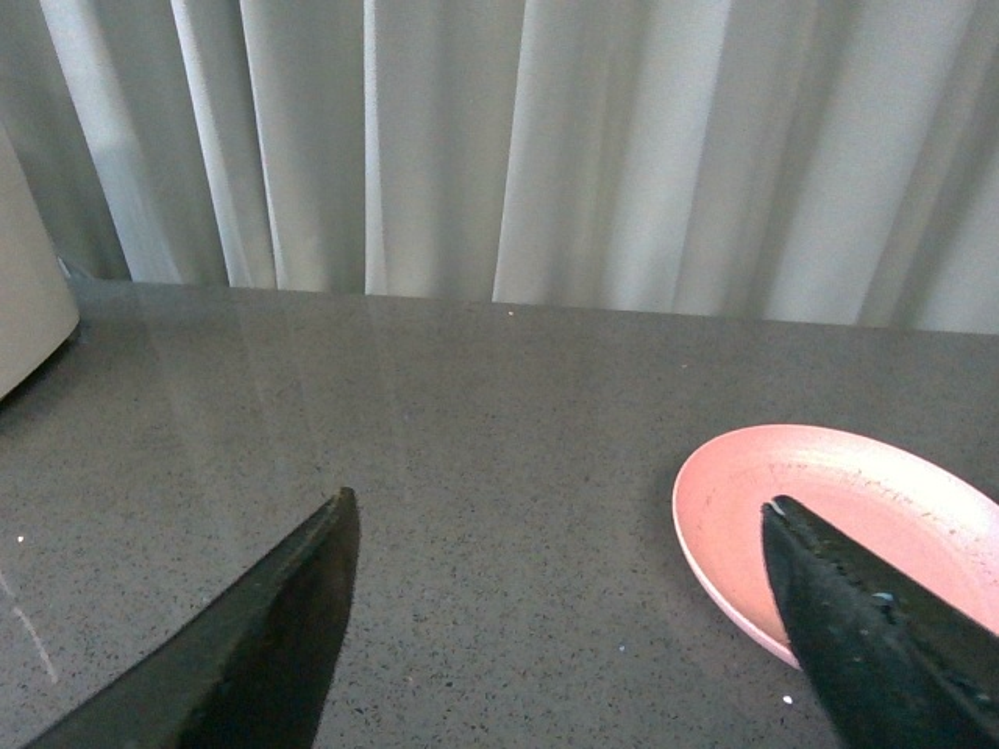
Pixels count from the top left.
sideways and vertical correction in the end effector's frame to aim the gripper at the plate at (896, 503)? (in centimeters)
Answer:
You'd move 27.7cm right and 22.6cm down.
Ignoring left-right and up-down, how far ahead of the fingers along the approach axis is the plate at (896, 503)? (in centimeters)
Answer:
It's 26.2cm.
